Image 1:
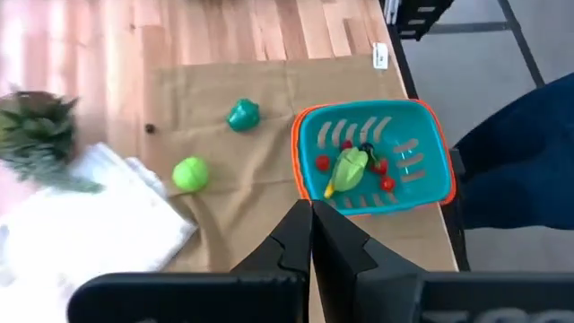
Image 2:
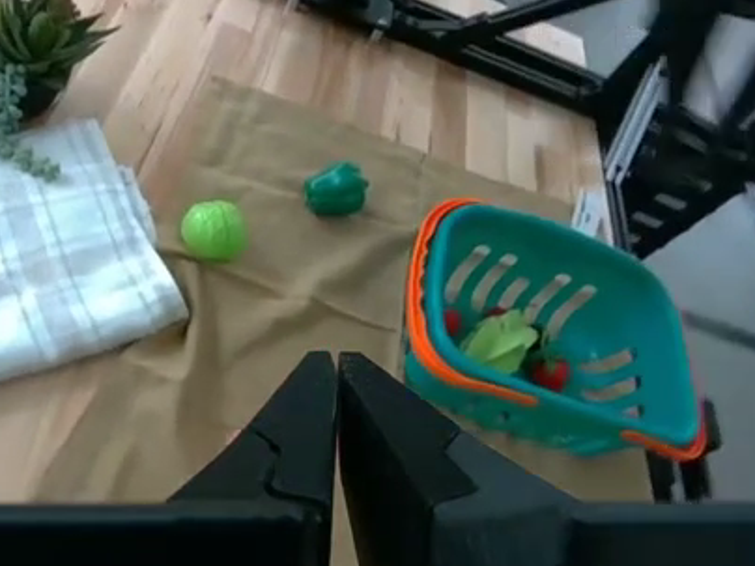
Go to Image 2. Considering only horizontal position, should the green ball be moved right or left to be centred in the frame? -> Right.
